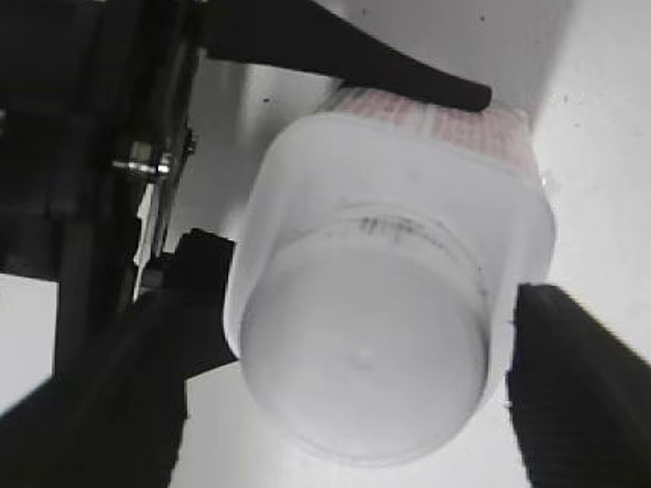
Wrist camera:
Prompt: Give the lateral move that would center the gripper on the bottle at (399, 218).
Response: Right by 0.8 cm

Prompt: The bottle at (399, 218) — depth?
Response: Around 12.3 cm

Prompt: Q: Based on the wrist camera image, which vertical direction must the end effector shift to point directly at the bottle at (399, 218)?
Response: Up

